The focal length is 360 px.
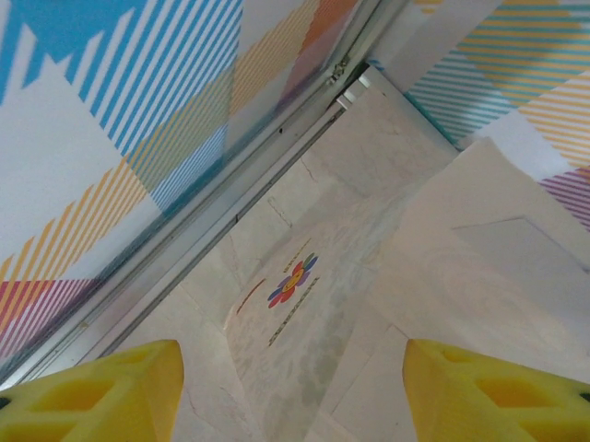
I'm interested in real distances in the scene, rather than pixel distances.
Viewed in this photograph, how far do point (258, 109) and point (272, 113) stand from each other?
0.066 metres

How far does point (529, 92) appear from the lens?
1.106 feet

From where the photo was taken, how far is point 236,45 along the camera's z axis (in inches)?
7.45

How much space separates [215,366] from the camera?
33.6 cm

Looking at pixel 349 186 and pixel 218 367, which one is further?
pixel 349 186

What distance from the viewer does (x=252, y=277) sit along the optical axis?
353 mm

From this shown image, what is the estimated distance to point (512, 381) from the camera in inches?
2.74

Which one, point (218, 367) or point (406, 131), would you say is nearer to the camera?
point (218, 367)

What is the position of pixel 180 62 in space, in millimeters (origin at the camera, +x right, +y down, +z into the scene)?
(-48, -70, 157)

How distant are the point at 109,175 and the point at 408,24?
0.334 meters

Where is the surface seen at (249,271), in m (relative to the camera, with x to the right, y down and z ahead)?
(-0.039, 0.048, 0.355)

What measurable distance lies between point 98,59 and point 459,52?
13.77 inches

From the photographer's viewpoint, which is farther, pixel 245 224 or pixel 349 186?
pixel 349 186

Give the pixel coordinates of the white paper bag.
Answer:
(304,305)

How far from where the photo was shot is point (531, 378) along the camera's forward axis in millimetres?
68

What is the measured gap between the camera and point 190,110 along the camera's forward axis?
20.5 centimetres

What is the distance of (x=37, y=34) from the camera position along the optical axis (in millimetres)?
91

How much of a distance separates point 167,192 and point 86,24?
21.0 centimetres
